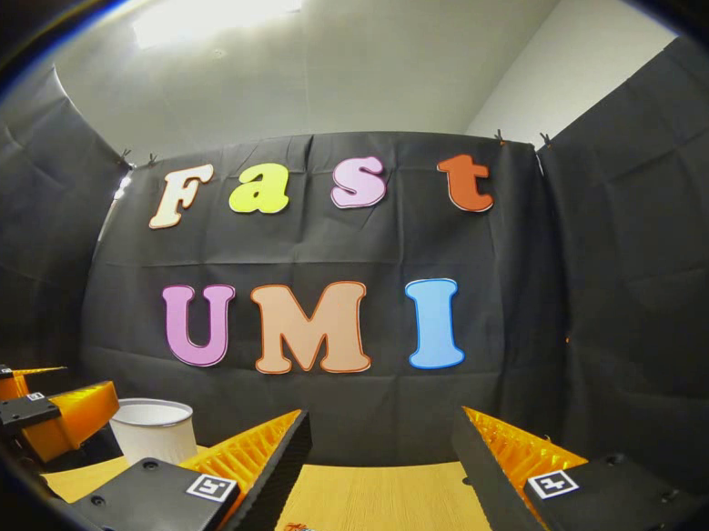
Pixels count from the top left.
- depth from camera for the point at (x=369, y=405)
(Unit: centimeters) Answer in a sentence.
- The point at (x=369, y=405) has a depth from the camera of 74.6 cm.
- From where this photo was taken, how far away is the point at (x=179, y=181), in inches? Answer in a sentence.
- The distance from the camera to the point at (x=179, y=181) is 43.9 in.
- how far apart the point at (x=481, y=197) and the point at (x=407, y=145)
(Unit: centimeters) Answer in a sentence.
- A string stretched from the point at (x=481, y=197) to the point at (x=407, y=145) would measure 38.5 cm.
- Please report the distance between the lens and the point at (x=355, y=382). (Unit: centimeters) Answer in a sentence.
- In camera coordinates, the point at (x=355, y=382) has a depth of 77.4 cm.
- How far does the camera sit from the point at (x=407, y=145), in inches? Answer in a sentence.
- The point at (x=407, y=145) sits 44.2 in from the camera.
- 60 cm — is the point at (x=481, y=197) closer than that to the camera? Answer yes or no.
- no
